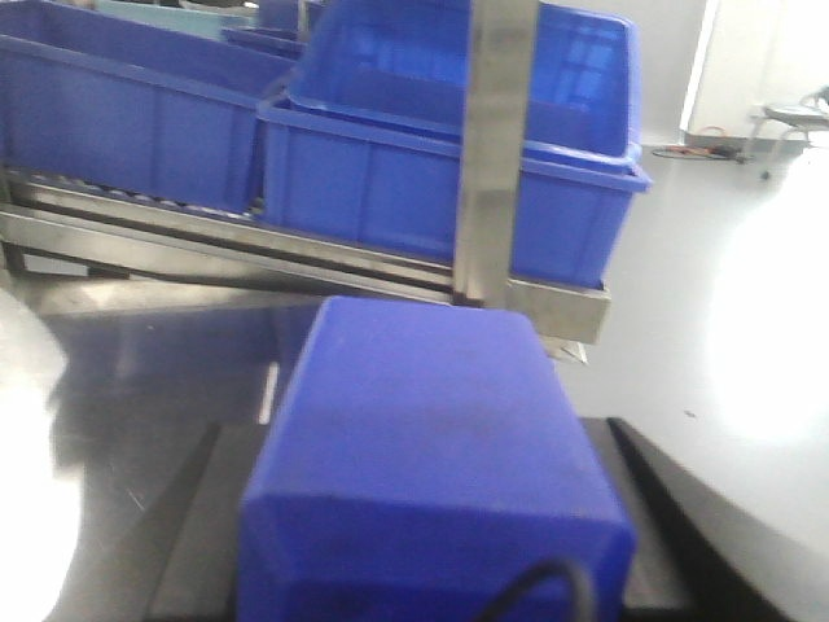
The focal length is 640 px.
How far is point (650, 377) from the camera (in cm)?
221.1
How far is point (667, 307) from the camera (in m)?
2.71
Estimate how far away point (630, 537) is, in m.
0.07
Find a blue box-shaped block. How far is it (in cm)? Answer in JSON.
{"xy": [428, 467], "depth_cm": 7.6}
